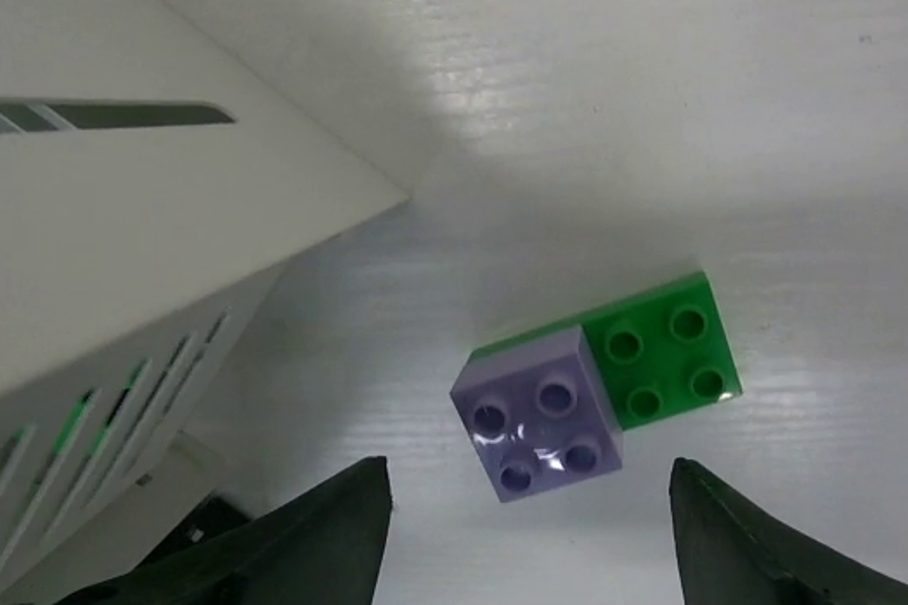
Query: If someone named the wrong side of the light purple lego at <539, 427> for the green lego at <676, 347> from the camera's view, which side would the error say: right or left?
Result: Left
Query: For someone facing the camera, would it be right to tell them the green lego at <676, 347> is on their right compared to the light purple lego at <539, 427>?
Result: No
